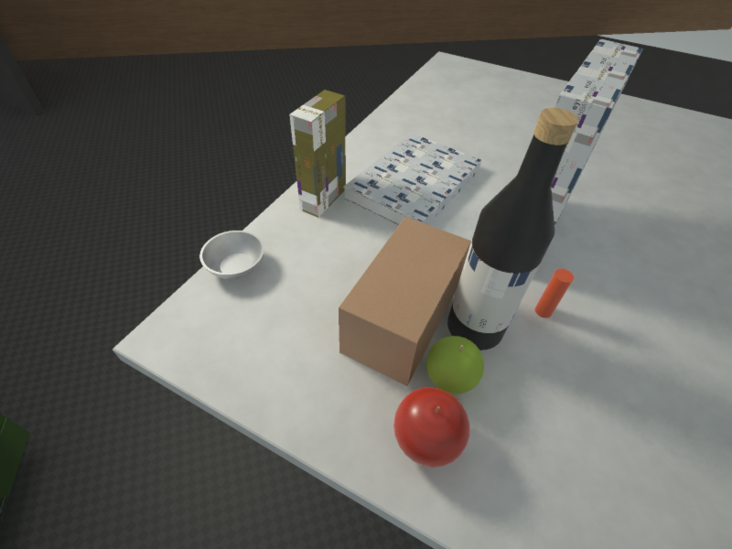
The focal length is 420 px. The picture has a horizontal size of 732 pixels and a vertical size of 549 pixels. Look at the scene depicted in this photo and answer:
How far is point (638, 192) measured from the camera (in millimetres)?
782

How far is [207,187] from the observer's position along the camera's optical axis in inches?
87.97

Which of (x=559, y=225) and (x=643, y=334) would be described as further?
(x=559, y=225)

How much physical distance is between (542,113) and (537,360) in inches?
12.50

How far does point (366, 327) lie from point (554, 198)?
28.9cm

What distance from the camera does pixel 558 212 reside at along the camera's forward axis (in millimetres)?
535

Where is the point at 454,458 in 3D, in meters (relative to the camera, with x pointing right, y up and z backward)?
(0.087, -0.181, -0.411)

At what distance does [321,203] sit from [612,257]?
1.560ft

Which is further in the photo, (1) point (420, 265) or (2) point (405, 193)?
(2) point (405, 193)

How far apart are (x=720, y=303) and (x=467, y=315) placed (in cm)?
40.8

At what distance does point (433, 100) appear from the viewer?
1001 mm

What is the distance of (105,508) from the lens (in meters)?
1.220

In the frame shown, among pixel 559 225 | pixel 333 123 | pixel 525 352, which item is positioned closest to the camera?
pixel 525 352

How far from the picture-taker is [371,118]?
0.933m

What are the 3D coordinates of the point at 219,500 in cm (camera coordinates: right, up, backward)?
(-43.6, -67.2, -124.3)

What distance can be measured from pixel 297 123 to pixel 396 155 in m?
0.257

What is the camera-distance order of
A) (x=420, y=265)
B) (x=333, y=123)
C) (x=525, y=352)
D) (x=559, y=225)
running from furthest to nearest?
(x=559, y=225), (x=333, y=123), (x=525, y=352), (x=420, y=265)

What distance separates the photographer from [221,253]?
630 millimetres

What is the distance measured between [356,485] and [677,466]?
1.146 feet

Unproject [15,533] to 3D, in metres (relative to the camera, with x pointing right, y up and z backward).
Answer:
(-0.982, -0.726, -1.171)

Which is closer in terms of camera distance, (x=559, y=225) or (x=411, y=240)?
(x=411, y=240)

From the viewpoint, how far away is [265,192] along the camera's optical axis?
7.283ft

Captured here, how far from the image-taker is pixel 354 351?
1.678 ft
